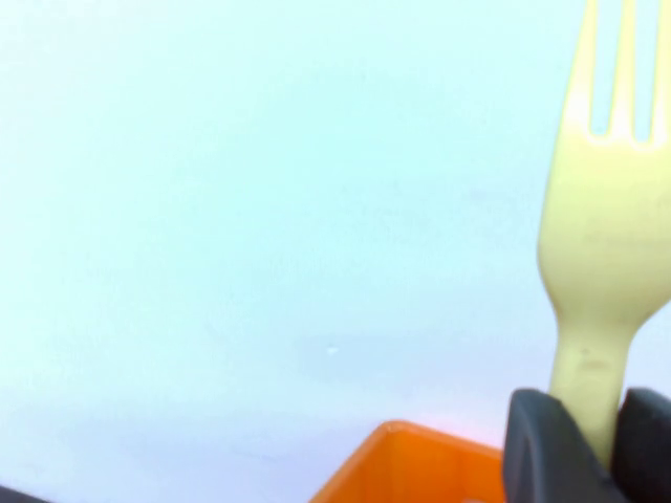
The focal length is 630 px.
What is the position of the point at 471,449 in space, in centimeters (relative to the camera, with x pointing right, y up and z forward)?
(6.0, -8.0, 27.9)

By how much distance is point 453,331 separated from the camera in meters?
0.280

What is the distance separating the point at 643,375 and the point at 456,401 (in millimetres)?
80

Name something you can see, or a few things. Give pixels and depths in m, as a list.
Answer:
- fork [604, 240]: 0.101 m

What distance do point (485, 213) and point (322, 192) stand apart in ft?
0.229

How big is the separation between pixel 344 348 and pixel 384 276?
0.151 ft

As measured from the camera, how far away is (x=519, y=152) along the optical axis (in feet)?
0.784

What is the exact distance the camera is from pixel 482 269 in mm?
263

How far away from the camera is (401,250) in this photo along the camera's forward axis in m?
0.274

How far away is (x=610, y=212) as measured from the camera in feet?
0.332

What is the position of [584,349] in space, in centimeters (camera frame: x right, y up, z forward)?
(4.2, -1.4, 10.8)

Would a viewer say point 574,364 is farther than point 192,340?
No

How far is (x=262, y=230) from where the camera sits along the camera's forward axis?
296mm

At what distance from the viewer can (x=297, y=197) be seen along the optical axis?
281 millimetres

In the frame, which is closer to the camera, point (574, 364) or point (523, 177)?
point (574, 364)

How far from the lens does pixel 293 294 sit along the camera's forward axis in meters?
0.304

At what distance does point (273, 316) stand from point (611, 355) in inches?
8.67

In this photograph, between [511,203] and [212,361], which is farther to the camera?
[212,361]
